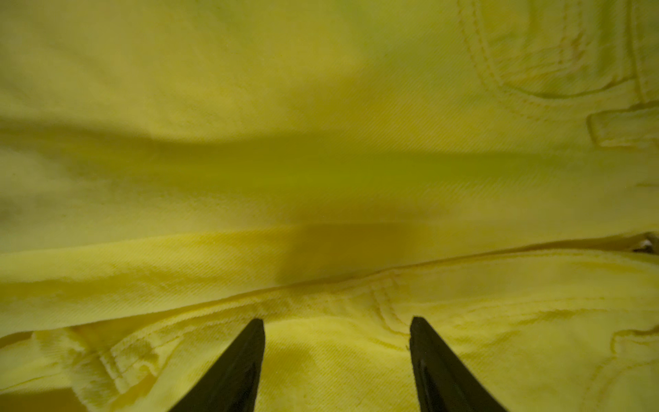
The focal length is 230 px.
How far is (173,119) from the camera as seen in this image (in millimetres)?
110

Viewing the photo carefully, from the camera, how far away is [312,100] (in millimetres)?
110

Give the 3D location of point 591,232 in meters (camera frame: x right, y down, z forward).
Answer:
(0.120, 0.014, 0.107)

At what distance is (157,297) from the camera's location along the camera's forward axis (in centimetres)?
11.9

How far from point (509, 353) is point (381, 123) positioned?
0.424ft

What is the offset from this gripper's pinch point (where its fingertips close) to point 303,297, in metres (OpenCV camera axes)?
(-0.015, -0.004, 0.023)

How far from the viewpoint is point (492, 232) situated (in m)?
0.112

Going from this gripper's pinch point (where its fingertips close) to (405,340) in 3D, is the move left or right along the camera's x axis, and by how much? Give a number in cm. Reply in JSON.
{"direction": "right", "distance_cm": 3.8}

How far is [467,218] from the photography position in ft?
0.363

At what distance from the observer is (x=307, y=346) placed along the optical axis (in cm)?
12.7

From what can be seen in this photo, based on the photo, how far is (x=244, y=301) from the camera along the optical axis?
12.2 cm

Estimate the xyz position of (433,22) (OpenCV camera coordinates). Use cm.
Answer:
(4.5, -7.6, 10.4)

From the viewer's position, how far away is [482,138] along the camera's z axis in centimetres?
10.9

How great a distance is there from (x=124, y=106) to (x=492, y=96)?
173 mm

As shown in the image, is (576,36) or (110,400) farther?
(110,400)

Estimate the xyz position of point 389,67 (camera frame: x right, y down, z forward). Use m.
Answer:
(0.026, -0.058, 0.108)

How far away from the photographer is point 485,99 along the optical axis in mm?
105

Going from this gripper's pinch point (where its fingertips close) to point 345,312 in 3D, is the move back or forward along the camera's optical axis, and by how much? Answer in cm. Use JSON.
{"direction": "forward", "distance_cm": 2.3}

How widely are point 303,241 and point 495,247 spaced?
9.5 cm

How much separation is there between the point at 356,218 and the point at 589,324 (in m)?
0.128

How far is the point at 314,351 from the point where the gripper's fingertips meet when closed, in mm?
44

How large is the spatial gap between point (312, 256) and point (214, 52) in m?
0.103

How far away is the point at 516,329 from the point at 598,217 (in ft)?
0.207
